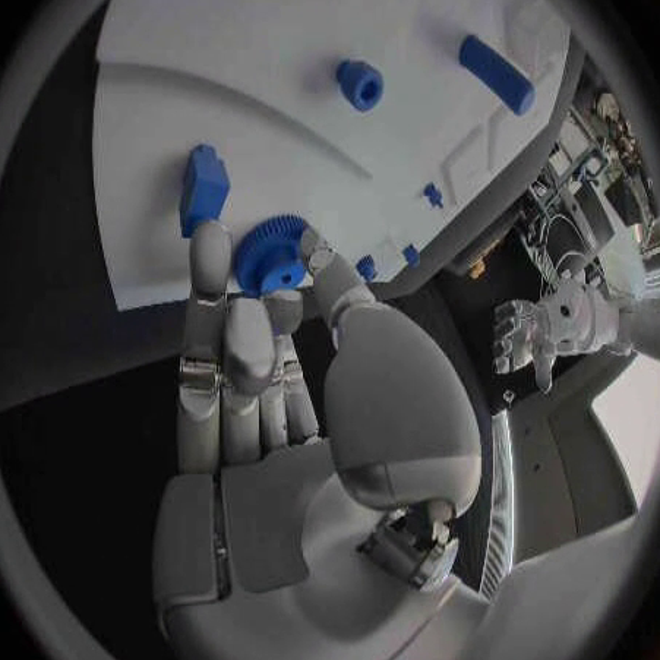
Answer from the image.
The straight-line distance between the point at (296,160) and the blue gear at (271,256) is 0.050 m.
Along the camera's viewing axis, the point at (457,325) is 2.443 m out.
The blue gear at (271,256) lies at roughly 0.117 m from the camera.
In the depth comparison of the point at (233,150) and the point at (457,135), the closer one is the point at (233,150).
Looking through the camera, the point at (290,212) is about 0.114 m away.
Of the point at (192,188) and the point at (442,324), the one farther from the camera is the point at (442,324).
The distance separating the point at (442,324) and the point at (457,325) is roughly 0.876 m.
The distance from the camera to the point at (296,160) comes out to 0.085 m.
